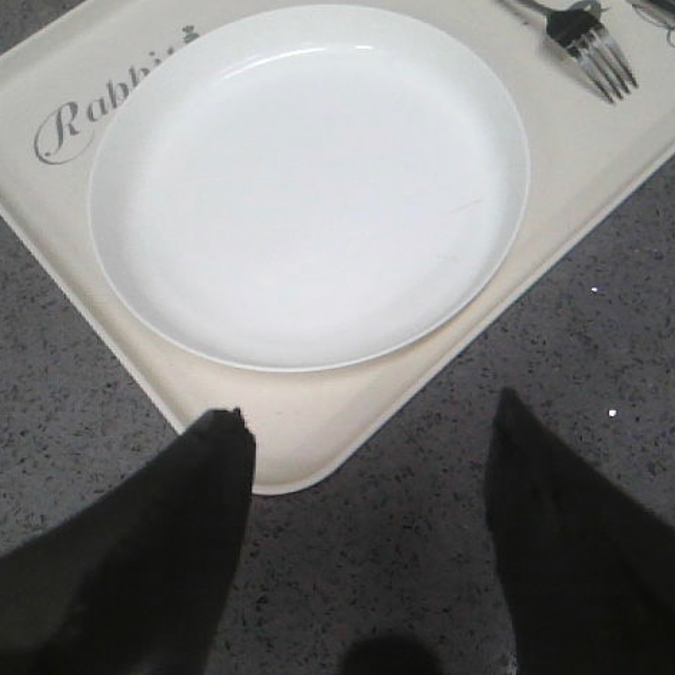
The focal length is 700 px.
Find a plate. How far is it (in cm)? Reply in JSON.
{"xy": [309, 182], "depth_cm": 31.1}
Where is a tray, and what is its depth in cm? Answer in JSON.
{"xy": [23, 123], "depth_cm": 34.3}
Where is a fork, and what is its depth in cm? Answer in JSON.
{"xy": [574, 27], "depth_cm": 31.9}
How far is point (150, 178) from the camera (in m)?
0.316
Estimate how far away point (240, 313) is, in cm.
28.4
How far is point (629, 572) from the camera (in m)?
0.073
